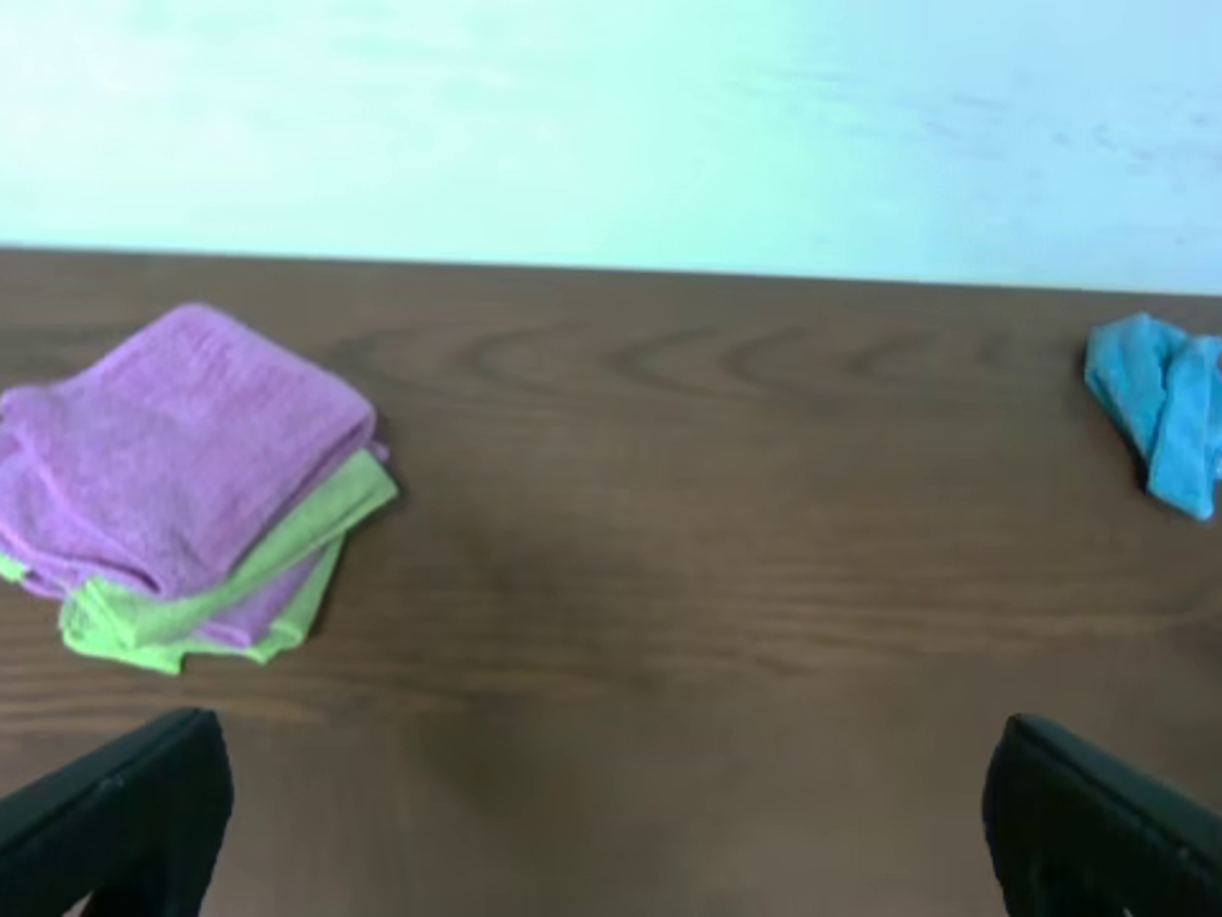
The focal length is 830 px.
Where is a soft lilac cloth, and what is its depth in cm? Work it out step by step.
Pixel: (148, 459)
Edges: (28, 566), (269, 342)
Apparent span = √((269 - 28)² + (566 - 342)²) = 329 px
True span ≈ 15.4 cm
Distance = focal length · true span / apparent span = 830 · 15.4 / 329 = 38.9 cm
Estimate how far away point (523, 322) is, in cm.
62.3
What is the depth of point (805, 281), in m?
0.724
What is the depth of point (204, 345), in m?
0.431
